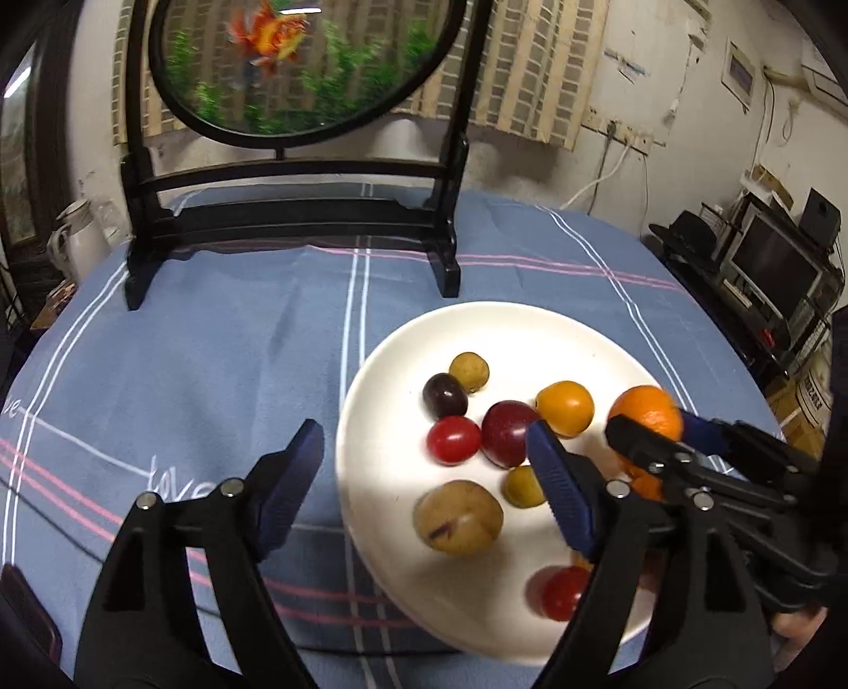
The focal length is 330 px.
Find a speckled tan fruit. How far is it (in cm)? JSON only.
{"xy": [459, 517], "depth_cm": 12.9}
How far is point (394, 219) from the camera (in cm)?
32.1
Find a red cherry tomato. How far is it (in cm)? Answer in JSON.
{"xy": [454, 439], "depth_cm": 16.7}
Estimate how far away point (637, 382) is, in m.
0.229
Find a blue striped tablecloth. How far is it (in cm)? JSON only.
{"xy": [238, 345], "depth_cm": 21.8}
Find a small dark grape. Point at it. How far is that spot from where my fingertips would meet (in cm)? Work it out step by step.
Where the fingertips would meet: at (423, 421), depth ≈ 13.1 cm
Small dark grape: at (444, 395), depth ≈ 18.8 cm
Ahead = object depth - fingertip depth = 18.8 - 13.1 = 5.7 cm
Right of the fingertips ≈ 1.3 cm
Down from the fingertips ≈ 0.0 cm
Straight-line distance = sqrt(ahead^2 + right^2 + down^2) = sqrt(5.7^2 + 1.3^2 + 0.0^2) = 5.8 cm
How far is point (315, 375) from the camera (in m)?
0.215
